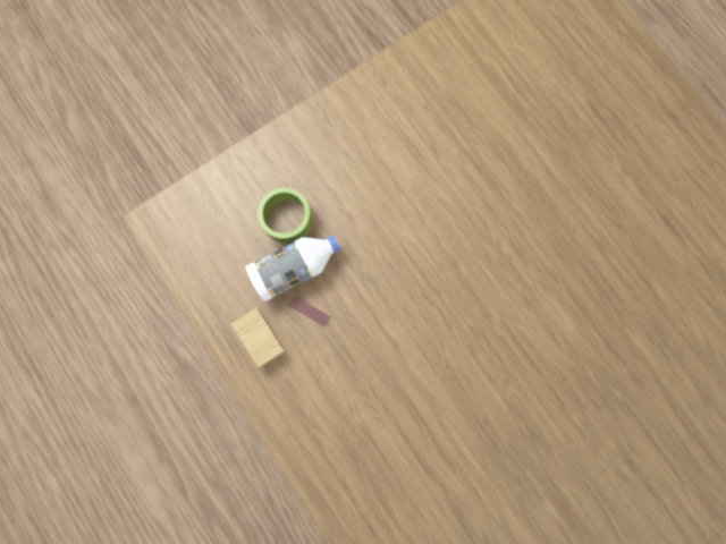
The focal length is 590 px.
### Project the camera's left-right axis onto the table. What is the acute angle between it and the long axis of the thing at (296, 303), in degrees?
30°

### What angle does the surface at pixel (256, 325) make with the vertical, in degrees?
90°

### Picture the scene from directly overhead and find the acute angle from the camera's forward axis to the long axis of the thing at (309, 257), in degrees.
65°

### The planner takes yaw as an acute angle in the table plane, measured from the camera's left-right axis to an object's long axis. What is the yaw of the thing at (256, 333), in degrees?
57°

